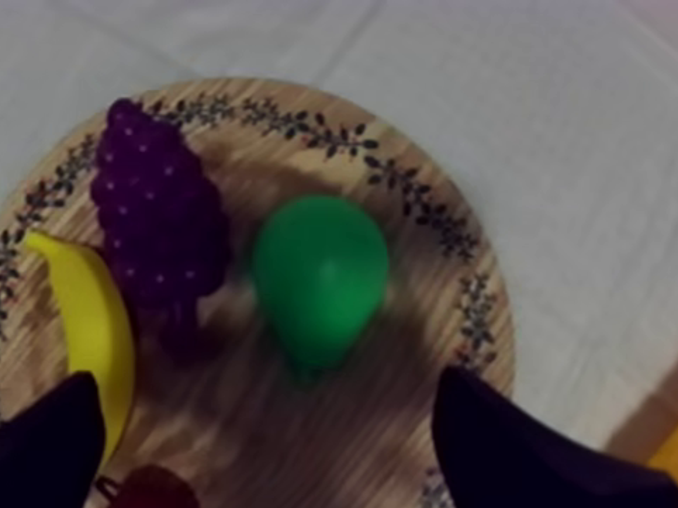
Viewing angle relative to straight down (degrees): 11
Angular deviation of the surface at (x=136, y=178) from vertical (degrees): 81
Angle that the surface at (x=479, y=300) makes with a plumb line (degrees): 83
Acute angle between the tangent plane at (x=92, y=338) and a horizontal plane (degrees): 3
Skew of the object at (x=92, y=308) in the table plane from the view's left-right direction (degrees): 65
